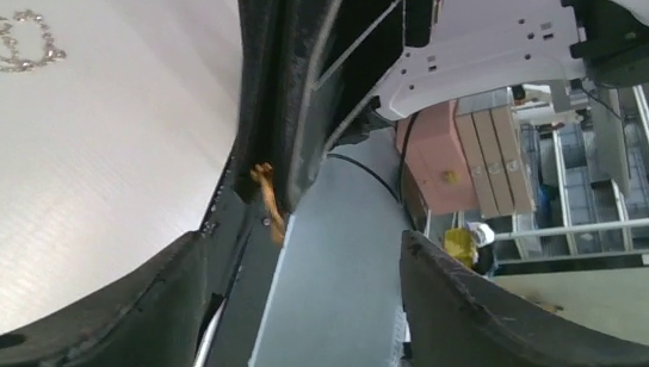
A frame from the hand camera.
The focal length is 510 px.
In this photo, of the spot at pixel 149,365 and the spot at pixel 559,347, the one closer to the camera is the spot at pixel 559,347.
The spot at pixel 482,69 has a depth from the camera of forty-seven centimetres.
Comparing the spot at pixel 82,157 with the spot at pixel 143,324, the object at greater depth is the spot at pixel 82,157.
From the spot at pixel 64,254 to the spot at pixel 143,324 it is thirty-one centimetres.
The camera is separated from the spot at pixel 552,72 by forty-five centimetres.
